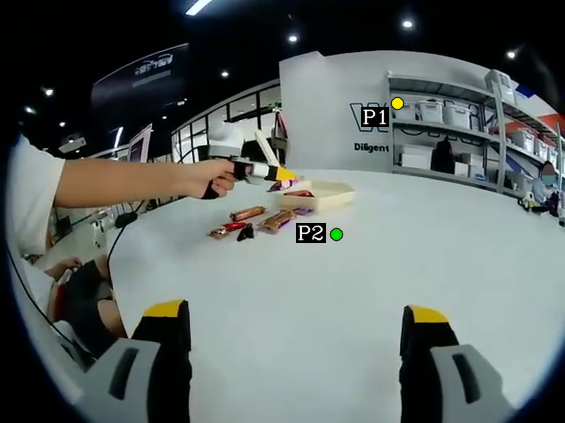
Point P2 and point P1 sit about 213 cm from each other.
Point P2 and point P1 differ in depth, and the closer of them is point P2.
